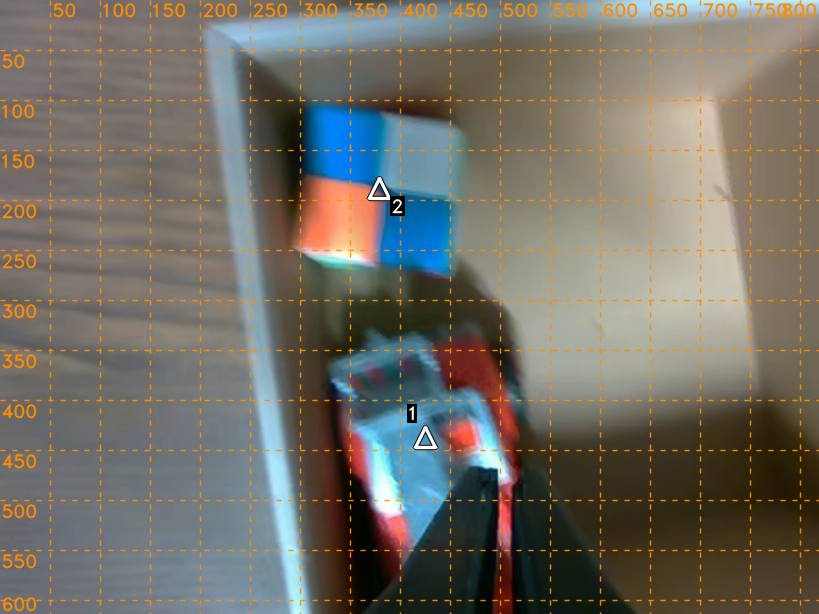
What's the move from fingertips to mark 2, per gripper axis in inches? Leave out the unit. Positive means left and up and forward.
+1.5, +0.7, +4.6

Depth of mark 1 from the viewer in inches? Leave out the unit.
6.5

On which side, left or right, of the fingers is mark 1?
left

